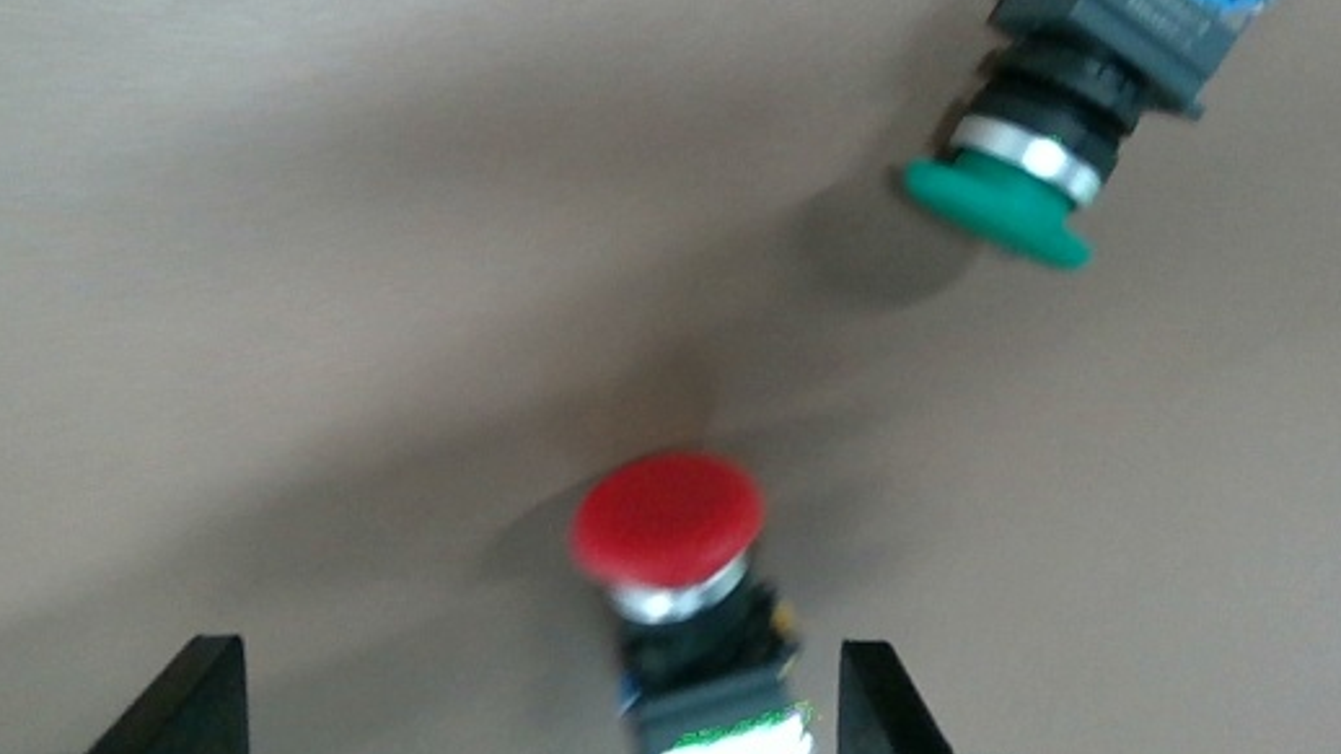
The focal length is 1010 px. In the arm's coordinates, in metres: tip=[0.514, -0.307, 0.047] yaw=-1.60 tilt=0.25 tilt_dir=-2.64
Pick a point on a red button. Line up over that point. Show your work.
Red button: pixel (687, 620)
Spot straight below the gripper: (527, 494)
Offset right in the picture ≈ 0.029 m
Offset up in the picture ≈ -0.016 m
Picture right, in the arm's axes = (cos(yaw), sin(yaw)) = (cos(-1.60), sin(-1.60)) = (-0.029, -1.000)
Picture up, in the arm's axes = (-sin(yaw), cos(yaw)) = (1.000, -0.029)
Move = offset right × picture right + offset up × picture up = 0.029 × (-0.029, -1.000) + (-0.016) × (1.000, -0.029) = (-0.017, -0.029) m
Target = tip + move = (0.514, -0.307) + (-0.017, -0.029) = (0.497, -0.336) m
Length of the move = √((-0.017)² + (-0.029)²) = 0.034 m
Lined up before moving (within 0.02 m)? 0.034 ≥ 0.02, so no
